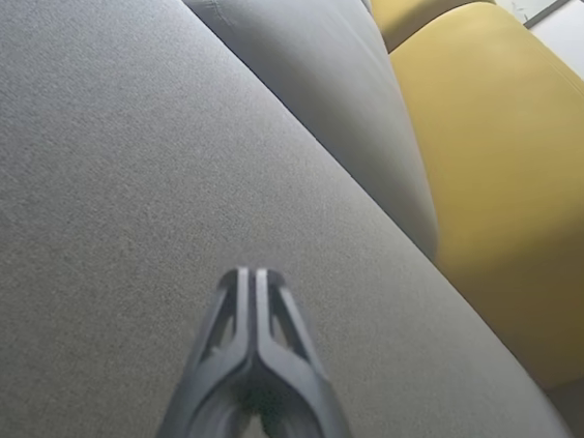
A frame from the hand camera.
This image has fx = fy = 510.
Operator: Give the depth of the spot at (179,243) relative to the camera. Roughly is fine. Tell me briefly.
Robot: 25 centimeters from the camera.
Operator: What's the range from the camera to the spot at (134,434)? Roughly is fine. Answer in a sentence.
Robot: That's 19 centimeters.
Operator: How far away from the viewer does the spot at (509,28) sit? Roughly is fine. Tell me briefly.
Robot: Close to 121 centimeters.
